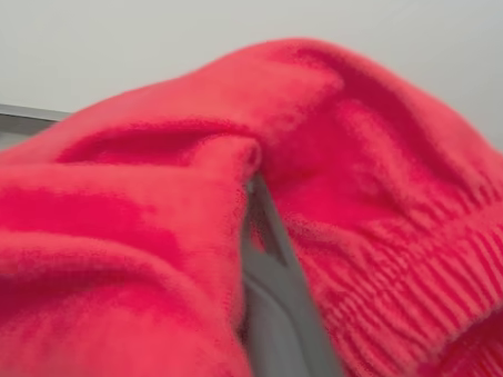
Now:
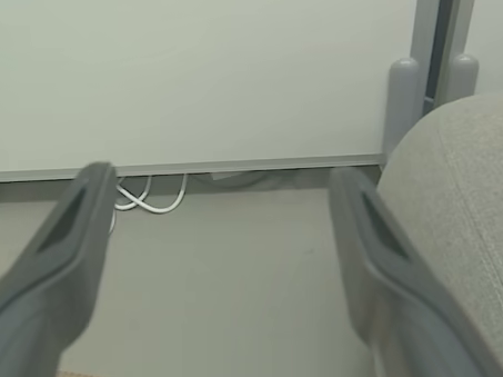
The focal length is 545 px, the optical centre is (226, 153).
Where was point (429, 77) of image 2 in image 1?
out of view
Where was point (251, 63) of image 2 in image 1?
[447, 49]
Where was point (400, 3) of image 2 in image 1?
out of view
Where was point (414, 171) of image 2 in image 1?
out of view
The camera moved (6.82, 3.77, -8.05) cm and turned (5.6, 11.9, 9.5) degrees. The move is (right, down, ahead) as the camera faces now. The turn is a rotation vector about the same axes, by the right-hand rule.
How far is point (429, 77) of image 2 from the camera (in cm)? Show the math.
In image 1: out of view, so can't triangulate
Estimated depth ~ 78.2 cm
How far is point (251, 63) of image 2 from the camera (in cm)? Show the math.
In image 1: (447, 49)
Lens distortion: small
Corrected for the turn = (447, 49) rotated by (-5.6, -11.9, -9.5) degrees = (308, 84)
Shift in x = 308 - 251 = 57 px
Pixels from centre = 308 - 226 = 82 px
Depth = (focal length * move right - pixels from centre * move ahead) / shift = (545 * 6.82 - 82 * (-8.05)) / 57 = (3716.9 - (-660.1)) / 57 = 4377 / 57 = 76.8 cm
